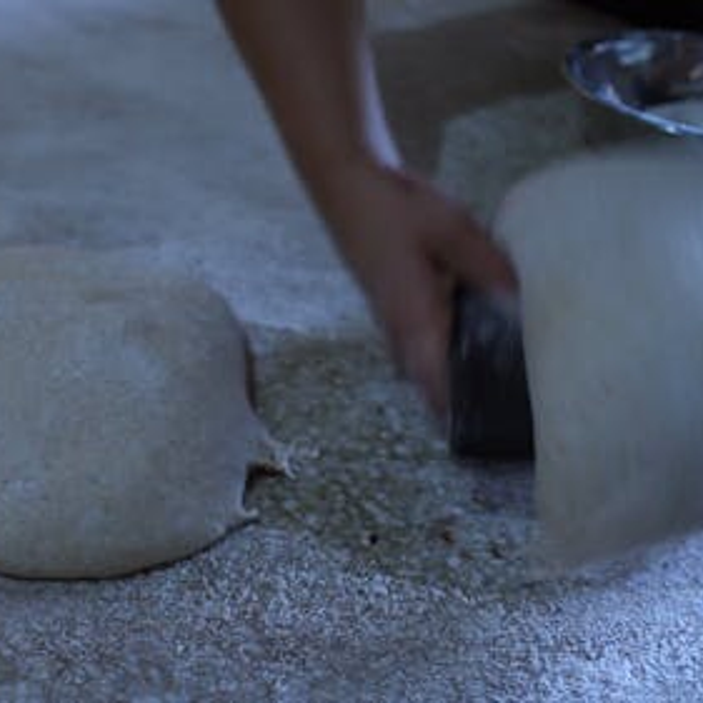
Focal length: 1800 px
| the spot at pixel (x=96, y=308) observed depth | 118.4 cm |
| the dough ball at (x=33, y=414)–the dark dough scraper at (x=489, y=381) distance | 28.3 cm |
| camera range to the dark dough scraper | 104.1 cm |
| dist the spot at pixel (x=611, y=263) to the spot at pixel (x=604, y=391) | 7.0 cm |
| range to the dough ball at (x=33, y=414) | 112.0 cm |
